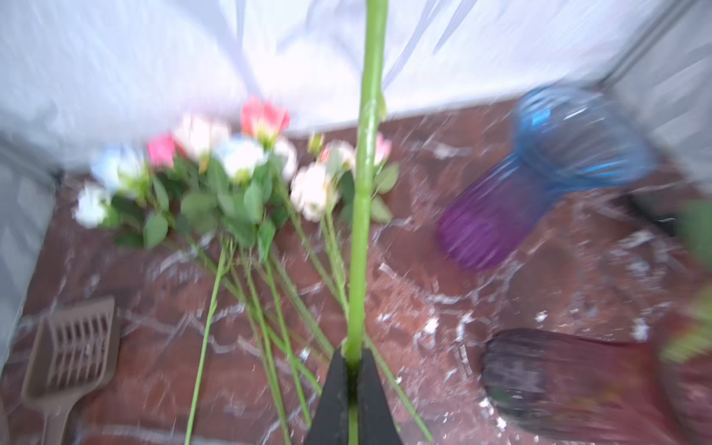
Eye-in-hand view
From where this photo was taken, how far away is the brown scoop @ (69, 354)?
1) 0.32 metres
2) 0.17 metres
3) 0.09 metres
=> 1
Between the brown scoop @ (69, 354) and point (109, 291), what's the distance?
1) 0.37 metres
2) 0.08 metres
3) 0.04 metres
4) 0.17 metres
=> 2
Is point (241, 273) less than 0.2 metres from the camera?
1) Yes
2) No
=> 2
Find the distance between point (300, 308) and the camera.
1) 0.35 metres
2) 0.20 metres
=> 1
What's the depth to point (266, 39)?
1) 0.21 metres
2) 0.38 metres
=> 2
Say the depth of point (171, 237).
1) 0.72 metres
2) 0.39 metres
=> 2
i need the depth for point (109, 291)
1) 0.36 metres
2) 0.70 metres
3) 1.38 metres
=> 1
